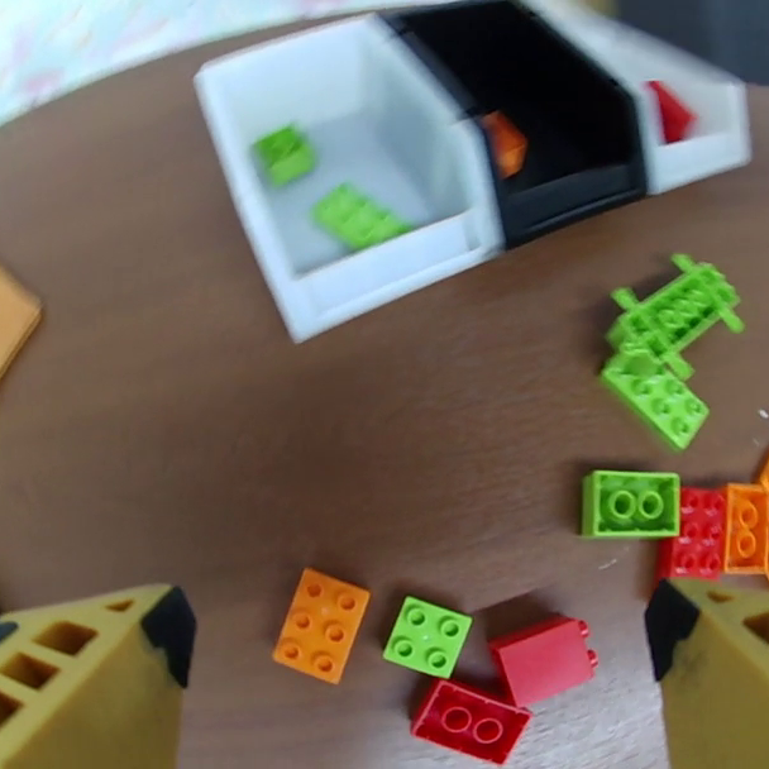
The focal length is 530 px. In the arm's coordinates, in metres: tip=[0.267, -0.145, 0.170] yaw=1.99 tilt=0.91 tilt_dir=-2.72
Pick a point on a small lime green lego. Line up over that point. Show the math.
Small lime green lego: pixel (285, 151)
Where the gripper would land: (409, 611)
Gap right in the picture: about -0.078 m
Gap up in the picture: about 0.262 m
Picture right, in the arm's axes = (cos(yaw), sin(yaw)) = (cos(1.99), sin(1.99)) = (-0.407, 0.913)
Picture up, in the arm's axes = (-sin(yaw), cos(yaw)) = (-0.913, -0.407)
Move = gap right * picture right + gap up * picture up = -0.078 * (-0.407, 0.913) + 0.262 * (-0.913, -0.407) = (-0.207, -0.178) m
Goal = tip + move = (0.267, -0.145) + (-0.207, -0.178) = (0.060, -0.323) m
Length of the move = sqrt((-0.207)^2 + (-0.178)^2) = 0.273 m
Already lined up (within 0.02 m)? 0.273 >= 0.02, so no
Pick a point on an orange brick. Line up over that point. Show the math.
Orange brick: pixel (326, 607)
Where the gripper would land: (409, 611)
Gap right in the picture: about -0.037 m
Gap up in the picture: about 0.000 m
Picture right, in the arm's axes = (cos(yaw), sin(yaw)) = (cos(1.99), sin(1.99)) = (-0.407, 0.913)
Picture up, in the arm's axes = (-sin(yaw), cos(yaw)) = (-0.913, -0.407)
Move = gap right * picture right + gap up * picture up = -0.037 * (-0.407, 0.913) + 0.000 * (-0.913, -0.407) = (0.015, -0.034) m
Goal = tip + move = (0.267, -0.145) + (0.015, -0.034) = (0.282, -0.179) m
Length of the move = sqrt(0.015^2 + (-0.034)^2) = 0.037 m
Already lined up (within 0.02 m)? 0.037 >= 0.02, so no
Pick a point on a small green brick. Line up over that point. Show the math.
Small green brick: pixel (429, 634)
Where the gripper would land: (409, 611)
Gap right in the picture: about 0.009 m
Gap up in the picture: about -0.011 m
Picture right, in the arm's axes = (cos(yaw), sin(yaw)) = (cos(1.99), sin(1.99)) = (-0.407, 0.913)
Picture up, in the arm's axes = (-sin(yaw), cos(yaw)) = (-0.913, -0.407)
Move = gap right * picture right + gap up * picture up = 0.009 * (-0.407, 0.913) + (-0.011) * (-0.913, -0.407) = (0.006, 0.013) m
Goal = tip + move = (0.267, -0.145) + (0.006, 0.013) = (0.273, -0.132) m
Length of the move = sqrt(0.006^2 + 0.013^2) = 0.014 m
Already lined up (within 0.02 m)? 0.014 < 0.02, so yes
